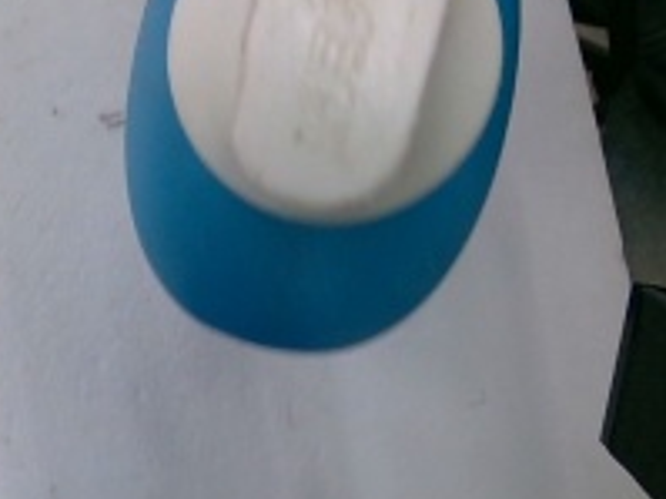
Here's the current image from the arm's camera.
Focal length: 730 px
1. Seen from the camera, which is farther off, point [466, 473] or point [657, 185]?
Point [657, 185].
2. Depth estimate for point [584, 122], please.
0.280 m.
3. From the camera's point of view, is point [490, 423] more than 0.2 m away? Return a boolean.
True
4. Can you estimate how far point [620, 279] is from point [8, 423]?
0.235 m.
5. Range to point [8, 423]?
0.259 m.
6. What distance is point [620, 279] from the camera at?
0.283 m.
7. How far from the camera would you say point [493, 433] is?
0.279 m.
